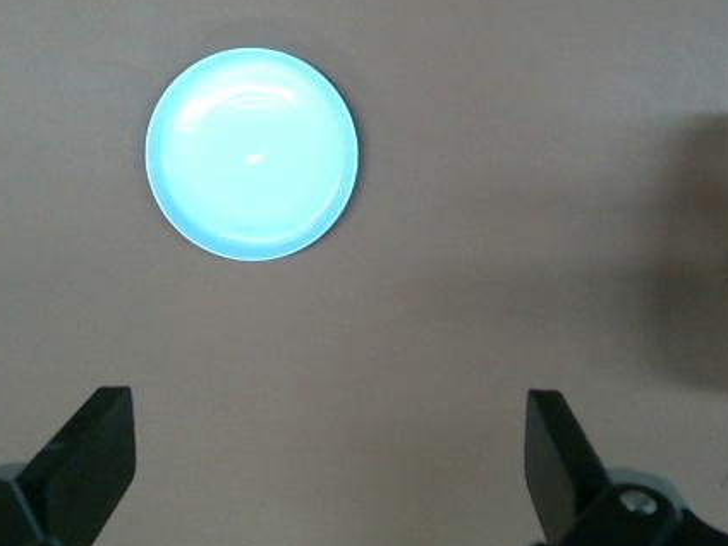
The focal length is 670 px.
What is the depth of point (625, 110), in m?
0.596
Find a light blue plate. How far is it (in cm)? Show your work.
Location: (253, 141)
Endpoints: (252, 48), (252, 260)
Apparent size = 260 - 48 = 212 px
Real size ≈ 18.5 cm
Depth = focal length * real size / apparent size = 670 * 18.5 / 212 = 58.5 cm
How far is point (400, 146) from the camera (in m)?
0.598
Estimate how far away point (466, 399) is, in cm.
61.3
